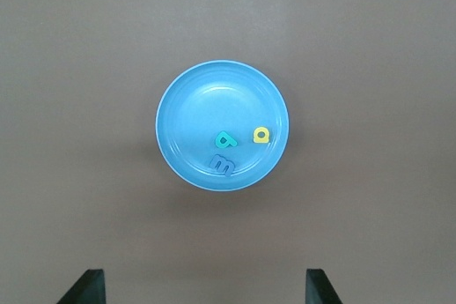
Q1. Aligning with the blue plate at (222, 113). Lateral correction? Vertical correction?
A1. Right 1 mm, then up 83 mm

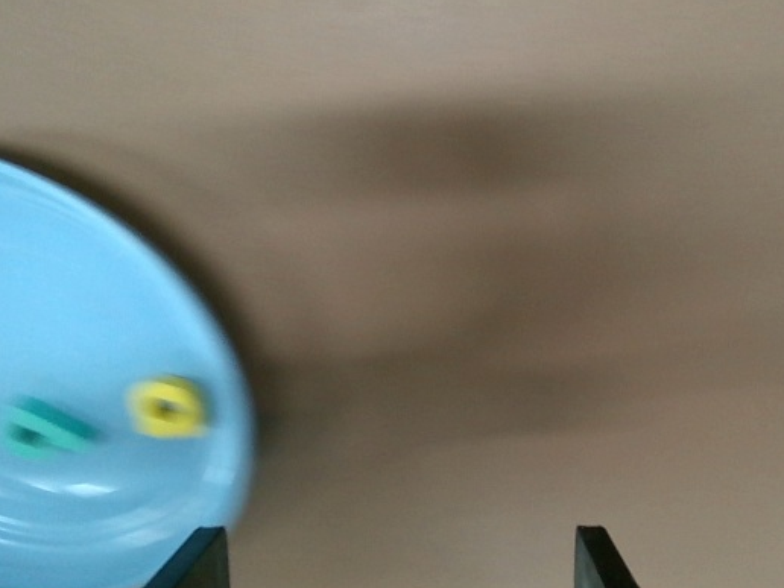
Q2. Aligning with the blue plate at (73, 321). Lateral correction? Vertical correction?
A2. Left 133 mm, then up 55 mm

